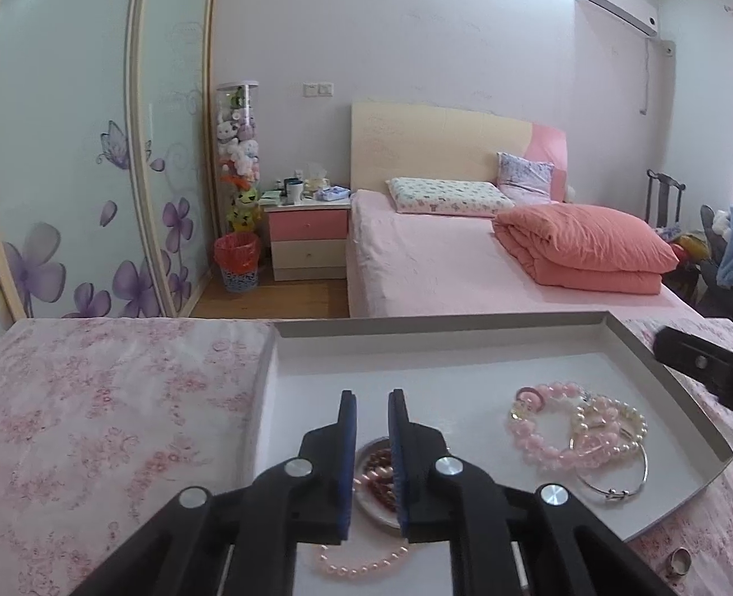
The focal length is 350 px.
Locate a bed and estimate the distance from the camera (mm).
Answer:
[428, 265], 1171 mm

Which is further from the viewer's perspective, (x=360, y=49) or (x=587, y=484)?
(x=360, y=49)

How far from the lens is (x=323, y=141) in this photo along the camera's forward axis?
1.922m

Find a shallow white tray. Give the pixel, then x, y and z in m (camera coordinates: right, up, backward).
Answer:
(428, 337), at (0.050, -0.032, -0.274)

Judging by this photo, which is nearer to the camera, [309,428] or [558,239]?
[309,428]

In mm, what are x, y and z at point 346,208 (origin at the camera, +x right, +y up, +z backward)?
(-104, 472, -1784)

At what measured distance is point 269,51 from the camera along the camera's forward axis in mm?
1612

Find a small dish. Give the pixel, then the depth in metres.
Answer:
(373, 507), 0.155 metres

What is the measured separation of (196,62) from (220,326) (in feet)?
6.450

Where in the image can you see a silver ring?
(678,563)

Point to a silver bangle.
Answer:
[620,483]

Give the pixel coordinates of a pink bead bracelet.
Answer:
[536,433]

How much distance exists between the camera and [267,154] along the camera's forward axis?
1925mm

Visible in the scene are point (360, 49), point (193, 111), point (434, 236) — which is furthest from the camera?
point (360, 49)

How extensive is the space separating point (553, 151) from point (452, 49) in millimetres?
946

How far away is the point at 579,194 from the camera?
7.127 feet

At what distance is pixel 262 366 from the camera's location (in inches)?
8.62

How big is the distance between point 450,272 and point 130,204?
49.24 inches

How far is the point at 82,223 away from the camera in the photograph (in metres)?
0.810

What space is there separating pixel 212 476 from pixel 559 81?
2.681m

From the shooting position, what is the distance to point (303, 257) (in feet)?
6.234

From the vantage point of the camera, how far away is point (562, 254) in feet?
3.252

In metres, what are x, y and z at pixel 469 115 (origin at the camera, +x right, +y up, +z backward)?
(0.626, 1.130, -1.847)
